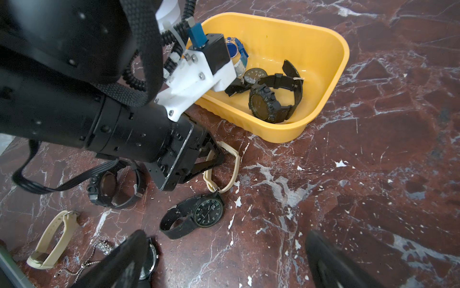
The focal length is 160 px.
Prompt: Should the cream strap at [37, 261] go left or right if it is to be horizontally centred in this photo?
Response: Right

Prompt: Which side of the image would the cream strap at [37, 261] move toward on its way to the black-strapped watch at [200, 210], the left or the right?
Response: Right

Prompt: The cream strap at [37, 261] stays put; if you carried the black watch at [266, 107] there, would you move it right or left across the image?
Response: Left

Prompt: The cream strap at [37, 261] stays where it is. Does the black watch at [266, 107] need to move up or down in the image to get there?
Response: Down

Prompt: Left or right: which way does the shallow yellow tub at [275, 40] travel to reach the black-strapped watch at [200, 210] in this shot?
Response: Left

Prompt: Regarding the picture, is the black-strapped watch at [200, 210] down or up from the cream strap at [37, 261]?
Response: Up

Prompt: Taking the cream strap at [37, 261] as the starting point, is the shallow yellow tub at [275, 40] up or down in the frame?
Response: Up

